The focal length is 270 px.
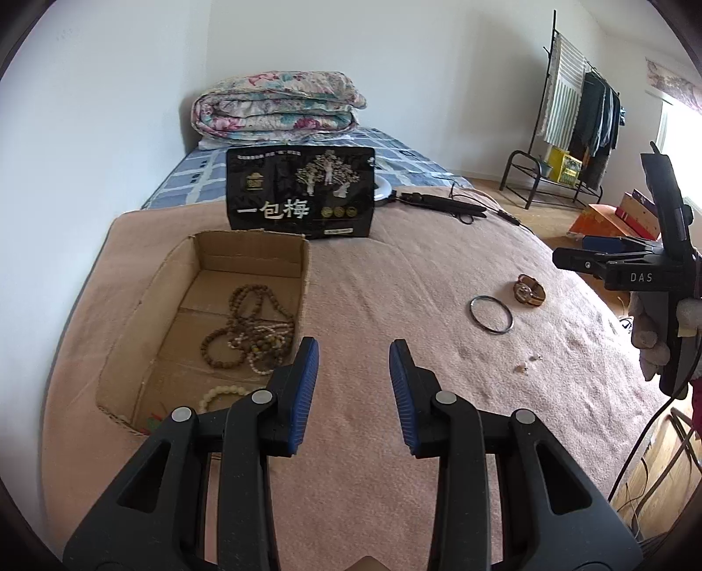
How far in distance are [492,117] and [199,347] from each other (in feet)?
7.535

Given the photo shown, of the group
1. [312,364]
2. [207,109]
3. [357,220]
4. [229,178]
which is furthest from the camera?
[207,109]

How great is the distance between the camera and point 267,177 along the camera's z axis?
377 millimetres

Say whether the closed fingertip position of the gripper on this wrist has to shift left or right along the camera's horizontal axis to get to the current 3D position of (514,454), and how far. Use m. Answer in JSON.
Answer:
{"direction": "right", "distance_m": 0.044}

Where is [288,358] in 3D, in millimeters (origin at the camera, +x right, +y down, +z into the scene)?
(-64, 82, 260)

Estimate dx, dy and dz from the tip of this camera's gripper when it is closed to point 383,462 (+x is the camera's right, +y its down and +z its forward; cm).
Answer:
(2.7, 12.5, 6.2)

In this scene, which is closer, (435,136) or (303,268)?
(303,268)

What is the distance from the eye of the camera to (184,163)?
2.640ft

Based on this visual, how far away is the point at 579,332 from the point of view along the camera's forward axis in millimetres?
322

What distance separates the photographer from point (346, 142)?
109.3 cm

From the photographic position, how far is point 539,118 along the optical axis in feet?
4.464

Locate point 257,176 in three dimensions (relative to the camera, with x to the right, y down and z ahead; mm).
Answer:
(-143, -153, 373)

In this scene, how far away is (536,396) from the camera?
0.794 ft

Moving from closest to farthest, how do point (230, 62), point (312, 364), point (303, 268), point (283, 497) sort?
point (312, 364), point (283, 497), point (303, 268), point (230, 62)

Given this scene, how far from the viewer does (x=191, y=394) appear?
0.210 m

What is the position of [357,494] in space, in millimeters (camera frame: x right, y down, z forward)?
(5, 178, 169)

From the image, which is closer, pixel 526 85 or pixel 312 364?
pixel 312 364

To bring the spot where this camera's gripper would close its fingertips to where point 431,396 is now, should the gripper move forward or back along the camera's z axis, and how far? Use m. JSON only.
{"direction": "back", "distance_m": 0.054}

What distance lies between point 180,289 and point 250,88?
0.918 metres

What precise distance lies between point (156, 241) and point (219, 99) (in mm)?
760

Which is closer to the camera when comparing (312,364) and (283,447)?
(283,447)

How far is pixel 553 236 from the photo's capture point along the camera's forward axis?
4.501 feet

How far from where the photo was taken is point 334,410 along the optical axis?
8.99 inches

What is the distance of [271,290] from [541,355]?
37.0cm

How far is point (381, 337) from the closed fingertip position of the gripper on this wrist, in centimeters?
17.4

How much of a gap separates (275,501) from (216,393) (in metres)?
0.112

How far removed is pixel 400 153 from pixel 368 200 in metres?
0.772
